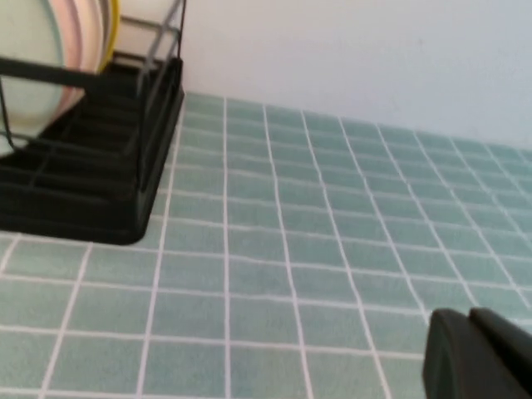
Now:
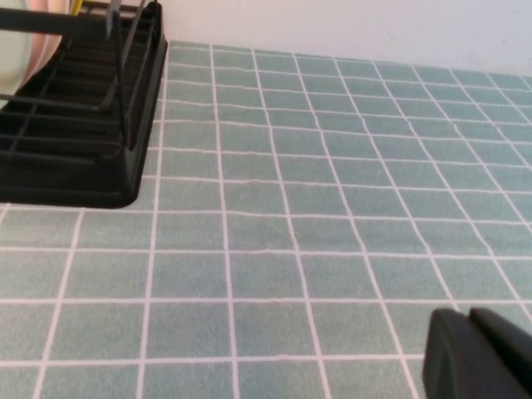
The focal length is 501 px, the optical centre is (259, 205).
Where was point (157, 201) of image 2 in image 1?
[163, 241]
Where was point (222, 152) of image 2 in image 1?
[228, 199]
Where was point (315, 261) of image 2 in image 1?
[312, 310]
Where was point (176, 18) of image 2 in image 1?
[193, 72]
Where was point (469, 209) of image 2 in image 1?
[462, 270]
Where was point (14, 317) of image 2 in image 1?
[18, 344]
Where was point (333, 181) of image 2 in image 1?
[333, 234]
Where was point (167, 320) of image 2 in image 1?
[165, 358]
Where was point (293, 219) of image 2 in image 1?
[293, 268]
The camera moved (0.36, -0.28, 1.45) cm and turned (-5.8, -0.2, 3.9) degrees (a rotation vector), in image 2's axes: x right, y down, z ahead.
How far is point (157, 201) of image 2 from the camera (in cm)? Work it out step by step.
In image 1: (163, 241)
Lens distortion: small
With the camera's turn undone = (163, 241) rotated by (5.8, 0.2, -3.9) degrees = (166, 197)
Parallax in x = 166 - 157 = 9 px, too small to triangulate
Estimated depth ~ 34.0 cm
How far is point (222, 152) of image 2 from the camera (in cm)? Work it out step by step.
In image 1: (228, 199)
Lens distortion: small
With the camera's turn undone = (228, 199) rotated by (5.8, 0.2, -3.9) degrees = (227, 150)
Parallax in x = 227 - 222 = 5 px, too small to triangulate
Estimated depth ~ 39.4 cm
